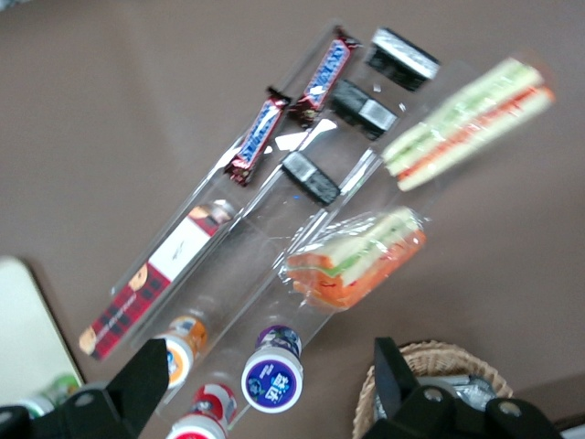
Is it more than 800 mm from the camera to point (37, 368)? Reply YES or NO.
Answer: NO.
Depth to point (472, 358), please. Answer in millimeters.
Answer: 488 mm.
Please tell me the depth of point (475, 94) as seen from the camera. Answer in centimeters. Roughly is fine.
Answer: 30 cm.
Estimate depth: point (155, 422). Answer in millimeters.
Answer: 559 mm.
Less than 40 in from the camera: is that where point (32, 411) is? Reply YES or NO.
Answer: YES.
